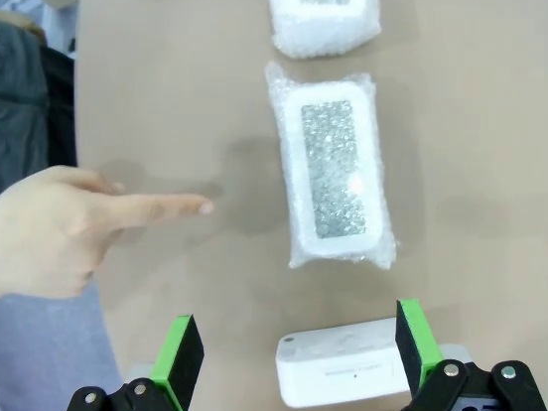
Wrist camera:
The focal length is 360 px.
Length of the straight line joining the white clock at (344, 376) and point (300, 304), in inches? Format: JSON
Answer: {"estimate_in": 3.6}
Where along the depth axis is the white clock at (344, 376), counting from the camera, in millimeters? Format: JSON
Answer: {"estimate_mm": 277}
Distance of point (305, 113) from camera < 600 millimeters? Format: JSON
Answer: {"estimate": true}
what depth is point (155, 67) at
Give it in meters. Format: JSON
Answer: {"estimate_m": 0.345}
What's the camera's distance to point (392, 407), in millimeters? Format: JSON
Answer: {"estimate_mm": 351}
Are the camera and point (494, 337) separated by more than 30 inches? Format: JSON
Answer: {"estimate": false}
